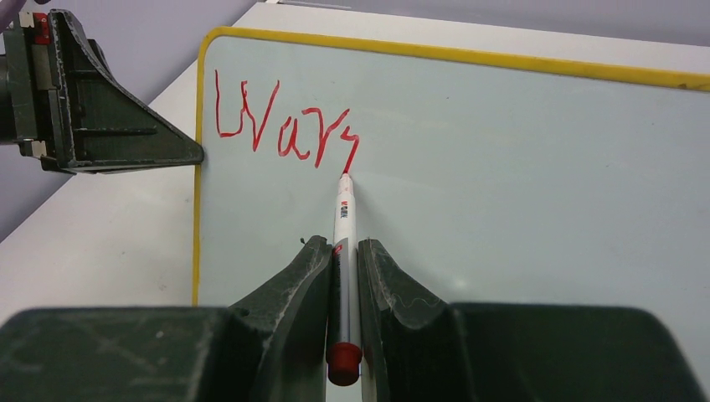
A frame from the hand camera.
Q: Compare the depth of the surface at column 141, row 177 and the surface at column 596, row 291. Which is farther?
A: the surface at column 141, row 177
Q: From where this photo was taken, how far away is the surface at column 306, row 194?
A: approximately 9.3 inches
Q: Okay, the surface at column 686, row 249 versus the surface at column 312, row 313: which one's closer to the camera?
A: the surface at column 312, row 313
Q: Find how much deeper the surface at column 150, row 150 is than the surface at column 573, row 122 in this image.
A: approximately 4.1 inches
Q: Any idea how far the surface at column 141, row 177 is from the surface at column 596, row 291?
A: approximately 21.6 inches
